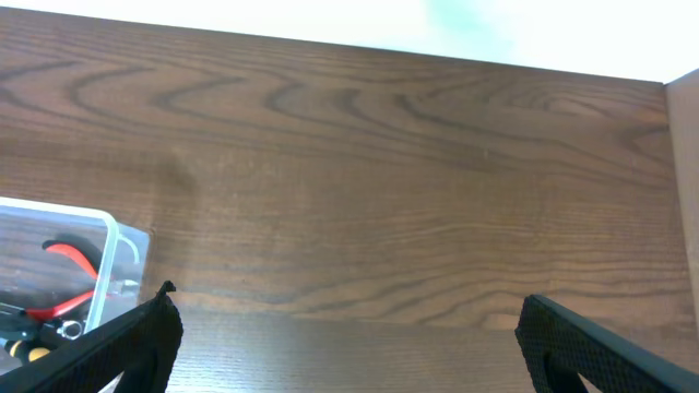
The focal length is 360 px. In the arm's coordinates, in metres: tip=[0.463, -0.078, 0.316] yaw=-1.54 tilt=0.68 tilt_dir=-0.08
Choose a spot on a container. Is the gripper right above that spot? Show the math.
Container: at (45, 280)
Spot straight below the gripper: (322, 293)
Error right in the picture ~ -0.307 m
Error up in the picture ~ 0.011 m
Picture right, in the arm's axes = (cos(yaw), sin(yaw)) = (cos(-1.54), sin(-1.54)) = (0.031, -1.000)
Picture up, in the arm's axes = (-sin(yaw), cos(yaw)) = (1.000, 0.031)
Move = error right * picture right + error up * picture up = -0.307 * (0.031, -1.000) + 0.011 * (1.000, 0.031) = (0.001, 0.307) m
Goal = tip + move = (0.463, -0.078) + (0.001, 0.307) = (0.464, 0.229) m
Distance to move = sqrt(0.001**2 + 0.307**2) = 0.307 m
Lined up (within 0.02 m)? 0.307 >= 0.02, so no
